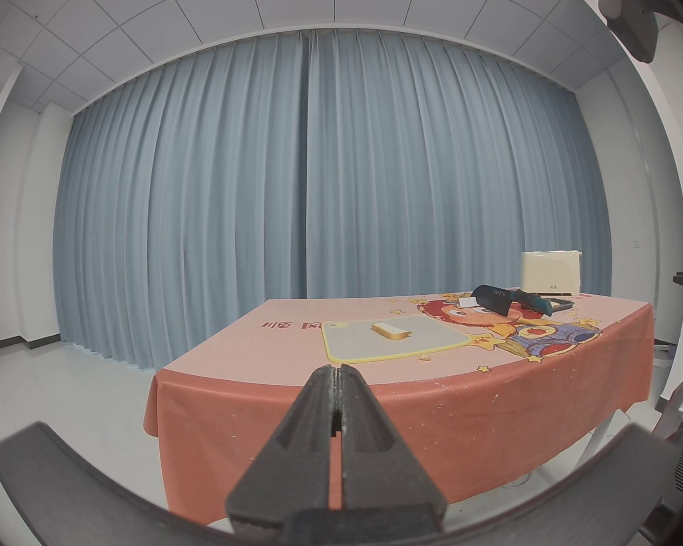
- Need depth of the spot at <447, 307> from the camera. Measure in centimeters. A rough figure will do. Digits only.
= 60
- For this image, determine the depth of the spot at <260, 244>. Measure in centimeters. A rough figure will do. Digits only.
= 125
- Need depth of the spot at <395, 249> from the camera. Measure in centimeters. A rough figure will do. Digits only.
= 130
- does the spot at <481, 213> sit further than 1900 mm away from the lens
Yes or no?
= no
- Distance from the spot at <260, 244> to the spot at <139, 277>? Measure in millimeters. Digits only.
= 1074
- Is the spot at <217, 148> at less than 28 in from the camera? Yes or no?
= no
